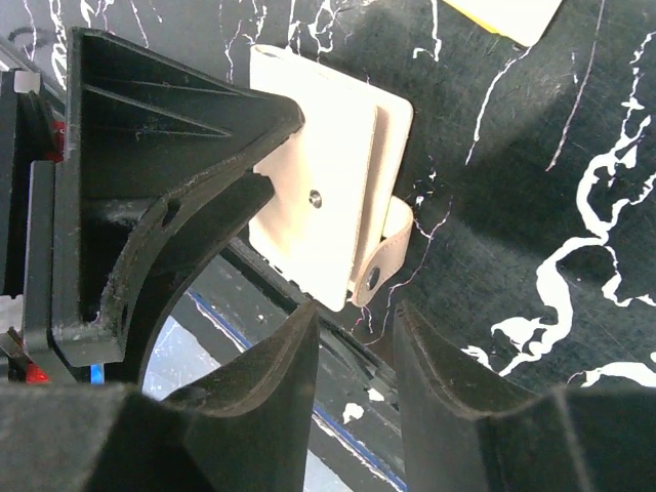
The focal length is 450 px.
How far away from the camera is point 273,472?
2.64 inches

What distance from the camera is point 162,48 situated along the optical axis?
0.25 metres

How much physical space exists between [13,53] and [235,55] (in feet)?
0.88

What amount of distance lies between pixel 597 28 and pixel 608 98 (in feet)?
0.07

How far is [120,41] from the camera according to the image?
0.487 feet

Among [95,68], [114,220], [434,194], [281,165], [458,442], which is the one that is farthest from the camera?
[281,165]

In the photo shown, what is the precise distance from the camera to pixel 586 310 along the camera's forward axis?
16.0cm

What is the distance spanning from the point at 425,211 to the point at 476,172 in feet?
0.10

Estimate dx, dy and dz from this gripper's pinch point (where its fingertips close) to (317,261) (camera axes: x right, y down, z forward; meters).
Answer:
(-0.014, -0.013, 0.073)

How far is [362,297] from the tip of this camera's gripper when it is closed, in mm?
61

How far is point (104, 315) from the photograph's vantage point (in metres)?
0.10

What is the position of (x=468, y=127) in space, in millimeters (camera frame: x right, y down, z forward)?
(52, -43, 159)

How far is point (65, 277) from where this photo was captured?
10.5cm

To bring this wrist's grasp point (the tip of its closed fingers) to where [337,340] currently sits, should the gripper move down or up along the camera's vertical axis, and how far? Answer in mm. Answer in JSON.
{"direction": "down", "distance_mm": 39}

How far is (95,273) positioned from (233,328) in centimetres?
24.0

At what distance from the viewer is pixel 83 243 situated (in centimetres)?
11.7

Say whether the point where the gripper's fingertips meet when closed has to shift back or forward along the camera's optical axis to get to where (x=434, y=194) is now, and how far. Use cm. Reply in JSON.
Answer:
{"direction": "forward", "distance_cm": 3.2}

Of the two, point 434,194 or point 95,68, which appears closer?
point 95,68

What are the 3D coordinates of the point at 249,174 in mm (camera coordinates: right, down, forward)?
(-38, -35, 224)

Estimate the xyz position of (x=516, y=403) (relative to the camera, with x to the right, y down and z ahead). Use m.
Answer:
(0.027, 0.022, 0.061)

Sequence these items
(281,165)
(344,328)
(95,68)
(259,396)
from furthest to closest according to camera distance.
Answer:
(344,328) → (281,165) → (95,68) → (259,396)

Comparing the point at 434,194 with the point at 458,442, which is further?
the point at 434,194

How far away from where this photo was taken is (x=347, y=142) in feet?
0.57

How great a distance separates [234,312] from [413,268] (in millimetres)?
179

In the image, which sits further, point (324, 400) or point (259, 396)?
point (324, 400)

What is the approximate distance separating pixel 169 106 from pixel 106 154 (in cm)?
3.0

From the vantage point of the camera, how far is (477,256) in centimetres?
18.0
